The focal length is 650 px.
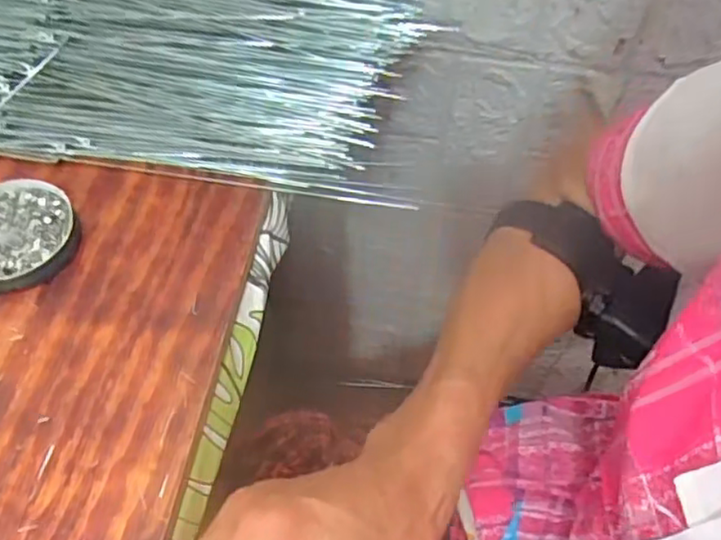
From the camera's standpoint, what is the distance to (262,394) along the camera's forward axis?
120.8 cm

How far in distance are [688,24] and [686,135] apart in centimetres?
31.8

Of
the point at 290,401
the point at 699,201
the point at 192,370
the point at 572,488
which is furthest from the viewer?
the point at 290,401

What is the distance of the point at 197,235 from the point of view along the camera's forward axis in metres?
0.44

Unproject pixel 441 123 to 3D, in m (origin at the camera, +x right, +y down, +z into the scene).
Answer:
(0.078, -0.142, 0.666)

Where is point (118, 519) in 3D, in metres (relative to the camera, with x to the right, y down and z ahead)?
(-0.130, 0.134, 0.331)

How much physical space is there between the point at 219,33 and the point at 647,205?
348mm

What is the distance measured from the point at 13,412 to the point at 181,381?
100mm

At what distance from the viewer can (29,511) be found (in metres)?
0.33

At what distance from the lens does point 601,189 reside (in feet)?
1.13

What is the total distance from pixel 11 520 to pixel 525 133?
555mm

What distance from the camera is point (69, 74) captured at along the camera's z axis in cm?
49.6

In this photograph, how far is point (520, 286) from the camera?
0.33 meters

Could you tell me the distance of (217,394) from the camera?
40.2cm

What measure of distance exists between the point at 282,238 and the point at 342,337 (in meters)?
0.64

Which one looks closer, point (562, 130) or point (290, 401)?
point (562, 130)

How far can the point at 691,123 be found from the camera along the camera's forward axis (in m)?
0.29

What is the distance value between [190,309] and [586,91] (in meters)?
0.42

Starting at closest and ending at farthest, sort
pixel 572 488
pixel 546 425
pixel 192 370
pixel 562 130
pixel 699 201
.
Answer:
pixel 699 201, pixel 192 370, pixel 572 488, pixel 546 425, pixel 562 130

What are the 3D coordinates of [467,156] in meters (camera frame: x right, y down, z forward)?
(0.108, -0.115, 0.693)

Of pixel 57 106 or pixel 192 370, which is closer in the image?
pixel 192 370

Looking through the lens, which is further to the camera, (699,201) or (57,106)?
(57,106)

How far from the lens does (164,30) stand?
51.4 cm
